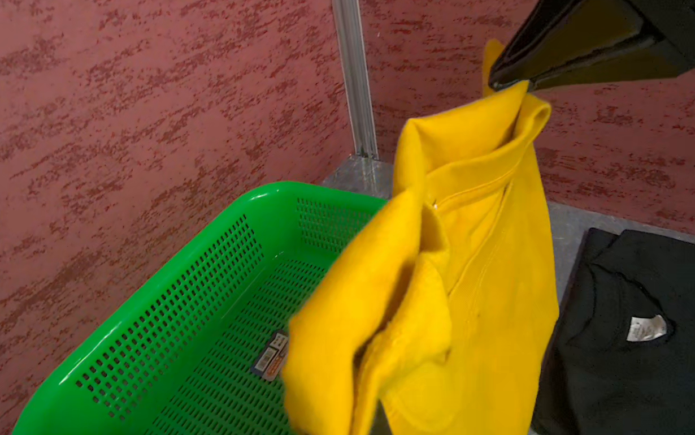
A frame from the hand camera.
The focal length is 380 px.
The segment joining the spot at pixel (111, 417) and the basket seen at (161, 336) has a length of 0.082 m.
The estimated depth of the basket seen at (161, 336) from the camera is 0.432 m.
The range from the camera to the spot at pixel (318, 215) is 0.522 m.
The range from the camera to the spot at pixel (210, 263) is 0.480 m.
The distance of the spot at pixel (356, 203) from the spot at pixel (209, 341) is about 0.240 m.
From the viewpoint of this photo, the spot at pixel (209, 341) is 0.474 m away.
